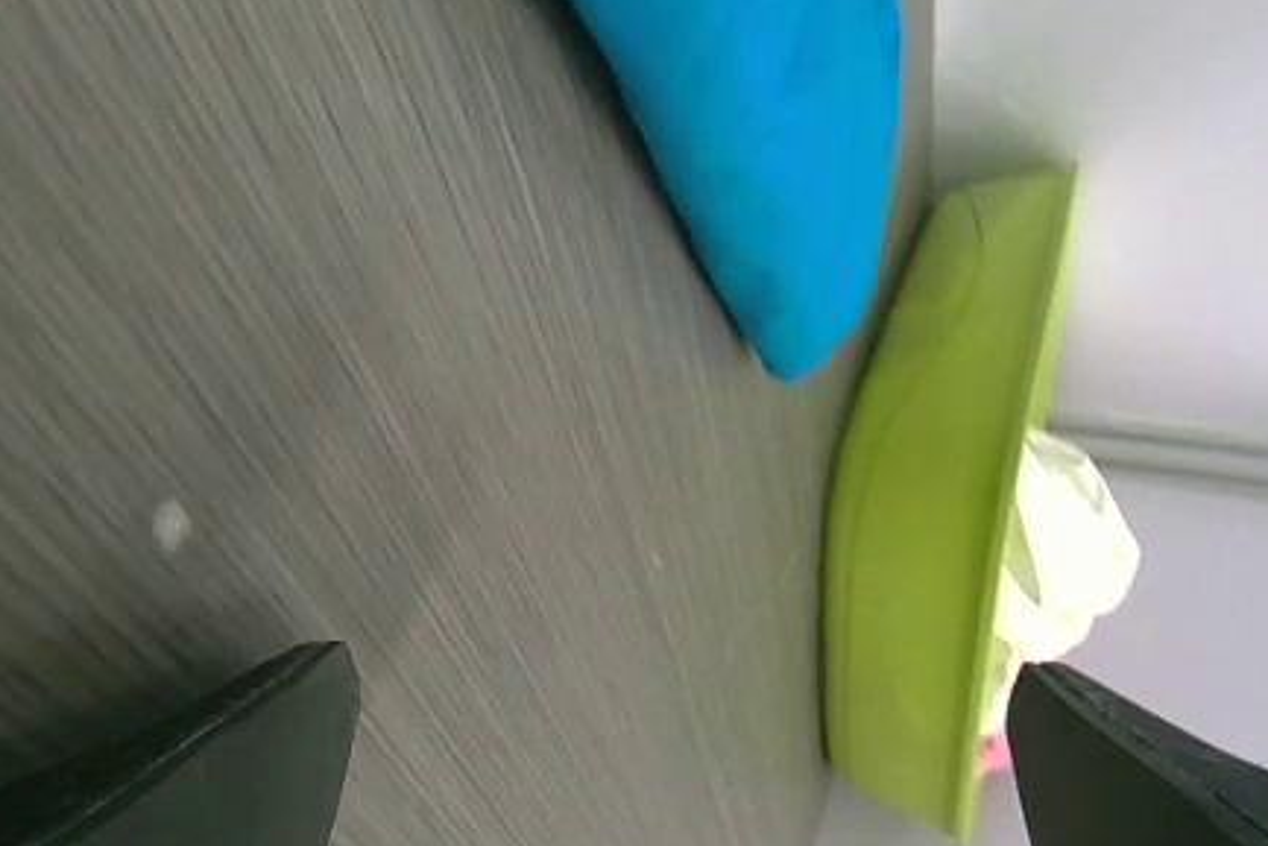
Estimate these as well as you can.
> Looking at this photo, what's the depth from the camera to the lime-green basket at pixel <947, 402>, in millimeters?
486mm
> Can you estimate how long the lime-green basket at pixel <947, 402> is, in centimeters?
33.4cm
